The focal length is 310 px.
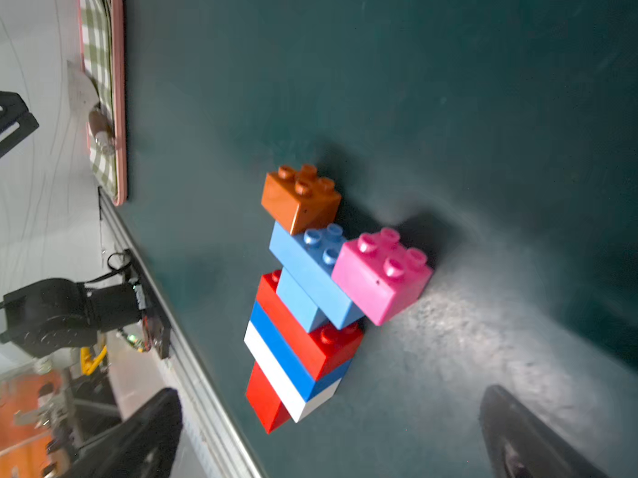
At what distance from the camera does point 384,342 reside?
17.1 cm

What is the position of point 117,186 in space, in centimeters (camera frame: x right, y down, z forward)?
(-32.4, -7.9, 49.3)

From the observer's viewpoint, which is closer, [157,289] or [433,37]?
[433,37]

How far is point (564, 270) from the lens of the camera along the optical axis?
0.110 m

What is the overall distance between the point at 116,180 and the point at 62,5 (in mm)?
271

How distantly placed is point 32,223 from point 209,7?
0.623 meters

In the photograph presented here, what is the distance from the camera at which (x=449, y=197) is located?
0.445 ft

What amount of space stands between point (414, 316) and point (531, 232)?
0.064 m

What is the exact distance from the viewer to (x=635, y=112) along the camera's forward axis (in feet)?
0.305

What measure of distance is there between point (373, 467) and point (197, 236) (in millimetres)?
253

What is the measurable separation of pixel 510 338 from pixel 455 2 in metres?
0.130

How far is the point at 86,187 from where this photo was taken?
2.109ft

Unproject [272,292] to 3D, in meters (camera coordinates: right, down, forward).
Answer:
(-0.028, 0.031, 0.189)

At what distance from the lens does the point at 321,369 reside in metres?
0.167

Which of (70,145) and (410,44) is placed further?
(70,145)

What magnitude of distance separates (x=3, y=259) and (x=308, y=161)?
768 millimetres

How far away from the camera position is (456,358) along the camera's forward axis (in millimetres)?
142

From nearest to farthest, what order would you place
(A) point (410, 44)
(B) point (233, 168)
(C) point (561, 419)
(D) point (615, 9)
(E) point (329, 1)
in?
(D) point (615, 9) < (C) point (561, 419) < (A) point (410, 44) < (E) point (329, 1) < (B) point (233, 168)

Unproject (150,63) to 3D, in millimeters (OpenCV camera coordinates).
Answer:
(-202, -196, 366)

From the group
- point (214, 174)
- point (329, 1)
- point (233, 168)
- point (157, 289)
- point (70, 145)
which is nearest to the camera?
point (329, 1)

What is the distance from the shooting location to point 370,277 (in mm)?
131

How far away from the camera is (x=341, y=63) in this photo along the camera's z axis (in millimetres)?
169
